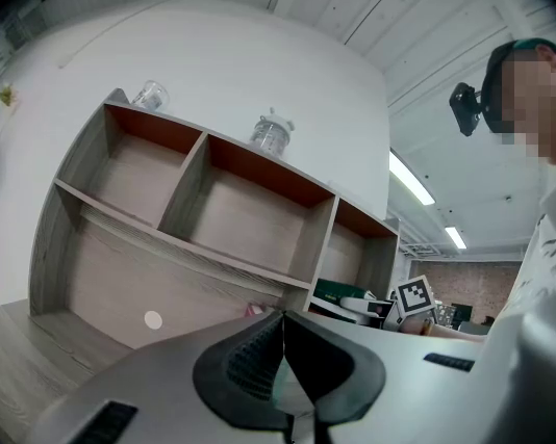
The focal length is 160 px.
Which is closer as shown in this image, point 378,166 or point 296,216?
point 296,216

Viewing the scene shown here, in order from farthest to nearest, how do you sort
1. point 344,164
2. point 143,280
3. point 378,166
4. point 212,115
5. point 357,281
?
1. point 378,166
2. point 344,164
3. point 357,281
4. point 212,115
5. point 143,280

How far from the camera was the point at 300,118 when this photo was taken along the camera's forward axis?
1.693 feet

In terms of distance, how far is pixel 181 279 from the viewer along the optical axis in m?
0.328

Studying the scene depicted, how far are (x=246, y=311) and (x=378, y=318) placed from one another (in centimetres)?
30.1

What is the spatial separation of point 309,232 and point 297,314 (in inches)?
12.09

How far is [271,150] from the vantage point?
34.4 centimetres

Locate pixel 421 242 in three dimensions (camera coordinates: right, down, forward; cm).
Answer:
(390.0, 48.9, 335.2)

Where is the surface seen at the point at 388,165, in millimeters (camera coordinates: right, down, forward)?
(527, -280, 646)

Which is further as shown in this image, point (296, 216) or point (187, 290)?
point (296, 216)

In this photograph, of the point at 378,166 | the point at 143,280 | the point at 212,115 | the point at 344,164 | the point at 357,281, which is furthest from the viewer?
the point at 378,166

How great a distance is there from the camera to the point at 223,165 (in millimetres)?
380

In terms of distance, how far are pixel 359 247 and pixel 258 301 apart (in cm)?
37.9

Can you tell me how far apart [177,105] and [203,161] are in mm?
283

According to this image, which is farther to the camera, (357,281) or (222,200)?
(357,281)

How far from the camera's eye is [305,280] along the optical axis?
316 millimetres

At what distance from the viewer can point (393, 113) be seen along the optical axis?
1.339m

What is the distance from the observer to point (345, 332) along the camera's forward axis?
0.226ft

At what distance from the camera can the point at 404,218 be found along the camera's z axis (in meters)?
2.912

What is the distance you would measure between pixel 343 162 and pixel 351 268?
0.382 meters

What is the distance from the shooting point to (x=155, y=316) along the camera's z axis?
0.955ft

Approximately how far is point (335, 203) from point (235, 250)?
0.264m

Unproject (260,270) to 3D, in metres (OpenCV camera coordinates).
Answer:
(-0.030, 0.085, 0.263)
